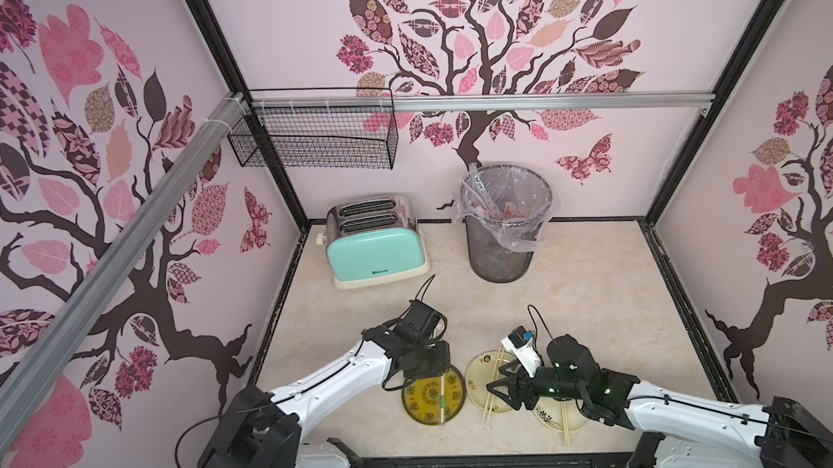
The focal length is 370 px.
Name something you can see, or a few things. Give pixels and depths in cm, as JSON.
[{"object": "black mesh trash bin", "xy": [505, 208], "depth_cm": 109.6}, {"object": "clear plastic bin liner", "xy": [516, 202], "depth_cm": 105.9}, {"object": "mint green toaster", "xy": [373, 240], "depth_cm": 94.2}]
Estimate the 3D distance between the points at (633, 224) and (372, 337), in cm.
99.7
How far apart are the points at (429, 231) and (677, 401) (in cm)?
84.0
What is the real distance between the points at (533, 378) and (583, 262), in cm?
52.6
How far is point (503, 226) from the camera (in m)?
0.854
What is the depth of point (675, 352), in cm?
94.8
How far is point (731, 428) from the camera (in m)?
0.474
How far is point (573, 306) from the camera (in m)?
1.027
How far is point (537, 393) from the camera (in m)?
0.707
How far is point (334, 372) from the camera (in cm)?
51.4
